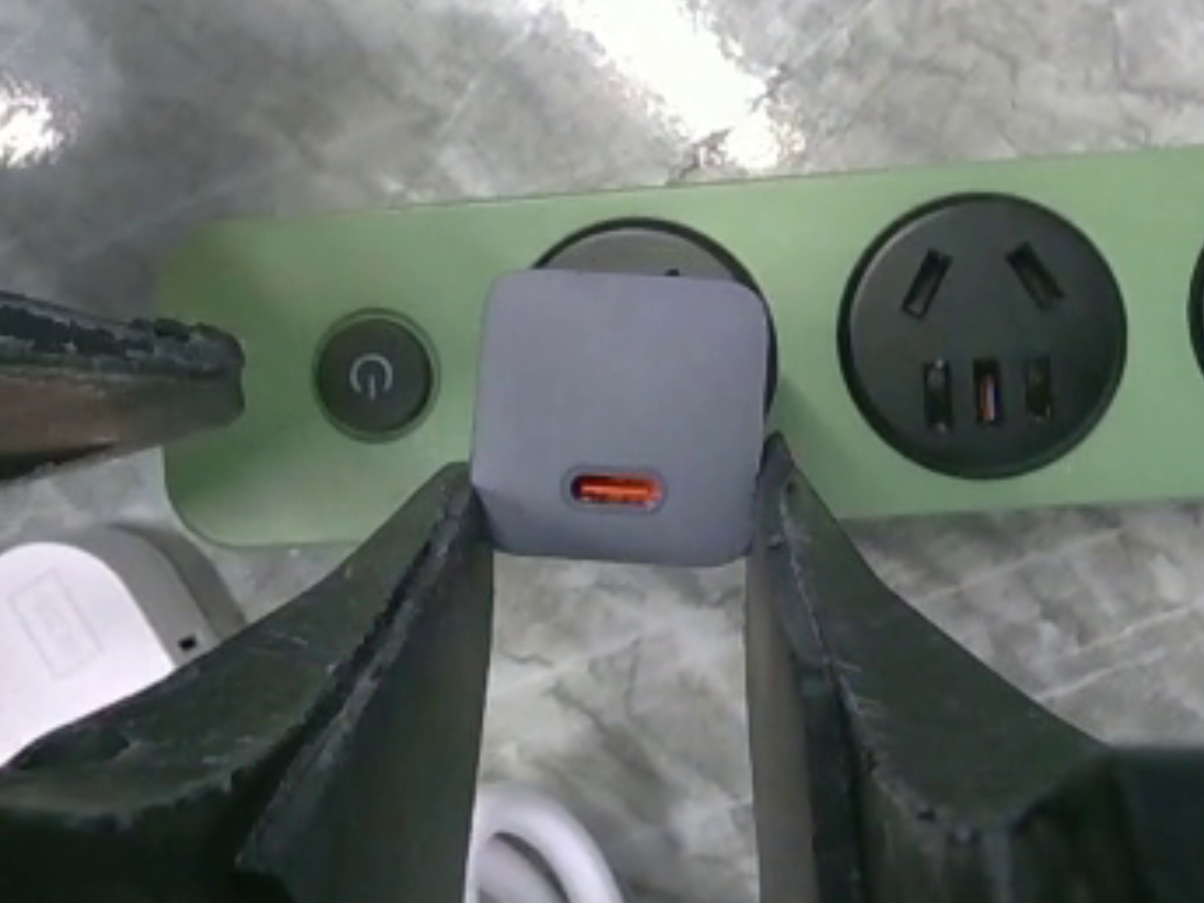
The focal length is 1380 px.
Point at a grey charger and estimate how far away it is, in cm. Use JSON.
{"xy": [624, 383], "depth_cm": 13.2}
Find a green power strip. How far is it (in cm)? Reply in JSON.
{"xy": [281, 474], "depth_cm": 18.6}
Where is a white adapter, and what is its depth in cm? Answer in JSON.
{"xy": [50, 631], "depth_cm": 20.1}
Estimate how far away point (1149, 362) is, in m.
0.176
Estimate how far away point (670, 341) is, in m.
0.132
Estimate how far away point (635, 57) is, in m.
0.212
